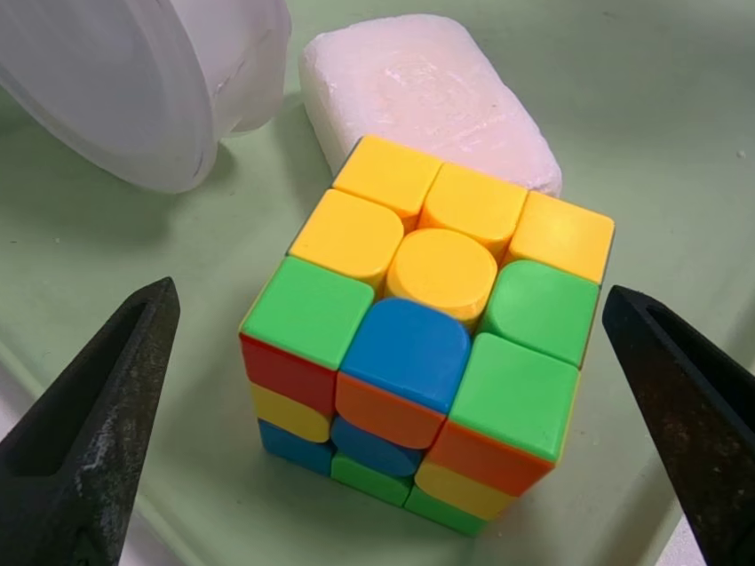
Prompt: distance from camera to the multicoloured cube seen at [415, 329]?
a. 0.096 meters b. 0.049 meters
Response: a

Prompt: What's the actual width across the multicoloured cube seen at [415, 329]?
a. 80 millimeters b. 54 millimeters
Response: b

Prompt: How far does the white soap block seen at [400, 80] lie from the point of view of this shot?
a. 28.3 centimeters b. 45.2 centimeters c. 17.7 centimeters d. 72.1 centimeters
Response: c

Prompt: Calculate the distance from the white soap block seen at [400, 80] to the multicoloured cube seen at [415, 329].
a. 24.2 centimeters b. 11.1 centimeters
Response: b

